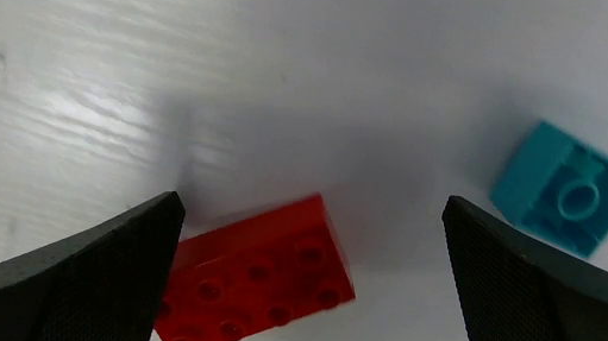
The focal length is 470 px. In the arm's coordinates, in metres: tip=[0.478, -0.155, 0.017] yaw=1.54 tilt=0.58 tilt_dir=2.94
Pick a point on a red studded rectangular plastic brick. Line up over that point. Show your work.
Red studded rectangular plastic brick: pixel (254, 292)
Spot straight below the gripper: (310, 202)
Error right in the image ≈ -0.018 m
Error up in the image ≈ -0.022 m
Image right, in the arm's axes = (cos(yaw), sin(yaw)) = (cos(1.54), sin(1.54)) = (0.031, 1.000)
Image up, in the arm's axes = (-sin(yaw), cos(yaw)) = (-1.000, 0.031)
Move = error right * image right + error up * image up = -0.018 * (0.031, 1.000) + (-0.022) * (-1.000, 0.031) = (0.021, -0.019) m
New position = tip + move = (0.478, -0.155) + (0.021, -0.019) = (0.499, -0.174) m
Length of the move = sqrt(0.021^2 + (-0.019)^2) = 0.028 m
Lined up before moving (within 0.02 m)? 0.028 >= 0.02, so no
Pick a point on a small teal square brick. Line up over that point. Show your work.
Small teal square brick: pixel (569, 188)
Spot straight below the gripper: (310, 202)
Error right in the image ≈ 0.076 m
Error up in the image ≈ 0.009 m
Image right, in the arm's axes = (cos(yaw), sin(yaw)) = (cos(1.54), sin(1.54)) = (0.031, 1.000)
Image up, in the arm's axes = (-sin(yaw), cos(yaw)) = (-1.000, 0.031)
Move = error right * image right + error up * image up = 0.076 * (0.031, 1.000) + 0.009 * (-1.000, 0.031) = (-0.007, 0.076) m
New position = tip + move = (0.478, -0.155) + (-0.007, 0.076) = (0.471, -0.079) m
Length of the move = sqrt((-0.007)^2 + 0.076^2) = 0.076 m
Lined up before moving (within 0.02 m)? 0.076 >= 0.02, so no
